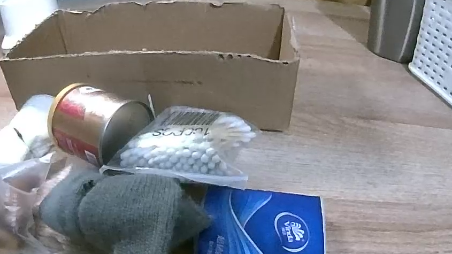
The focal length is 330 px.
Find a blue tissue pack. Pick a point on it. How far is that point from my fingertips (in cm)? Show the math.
Where the fingertips would meet: pixel (197, 253), depth ~ 12.9 cm
Blue tissue pack: pixel (264, 238), depth ~ 17.6 cm
Ahead = object depth - fingertip depth = 17.6 - 12.9 = 4.7 cm
Right of the fingertips ~ 3.7 cm
Down from the fingertips ~ 0.5 cm
Total distance = sqrt(ahead**2 + right**2 + down**2) = sqrt(4.7**2 + 3.7**2 + 0.5**2) = 6.0 cm
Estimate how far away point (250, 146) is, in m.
0.251
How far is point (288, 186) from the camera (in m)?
0.221
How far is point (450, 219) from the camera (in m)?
0.185
